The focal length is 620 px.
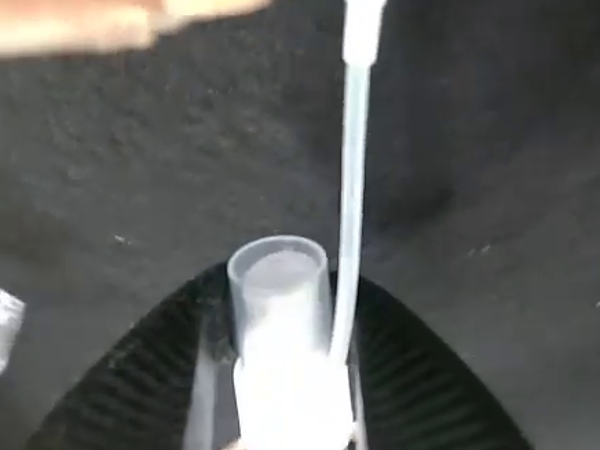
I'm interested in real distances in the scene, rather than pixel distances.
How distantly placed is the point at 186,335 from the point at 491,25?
0.074 m

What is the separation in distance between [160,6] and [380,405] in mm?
70

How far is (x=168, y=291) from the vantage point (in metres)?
0.170

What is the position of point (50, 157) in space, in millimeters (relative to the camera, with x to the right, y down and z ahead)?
(-53, -14, 133)

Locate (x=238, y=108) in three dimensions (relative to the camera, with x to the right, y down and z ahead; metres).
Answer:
(-0.012, -0.023, 0.120)

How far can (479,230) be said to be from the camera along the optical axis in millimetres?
146

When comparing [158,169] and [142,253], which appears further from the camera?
[142,253]

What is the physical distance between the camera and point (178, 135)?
0.127 m

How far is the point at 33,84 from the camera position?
11.8cm

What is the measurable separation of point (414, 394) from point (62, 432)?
0.171ft

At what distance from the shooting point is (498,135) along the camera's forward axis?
123 mm

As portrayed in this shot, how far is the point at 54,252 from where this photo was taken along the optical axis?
0.159 metres

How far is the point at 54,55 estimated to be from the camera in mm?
113

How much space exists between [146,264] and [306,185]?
0.051 metres

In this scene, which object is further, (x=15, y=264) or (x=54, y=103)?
(x=15, y=264)

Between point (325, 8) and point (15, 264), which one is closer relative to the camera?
point (325, 8)

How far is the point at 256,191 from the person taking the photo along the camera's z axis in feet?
0.455

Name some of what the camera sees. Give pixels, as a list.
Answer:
- thin translucent dip tube (352,172)
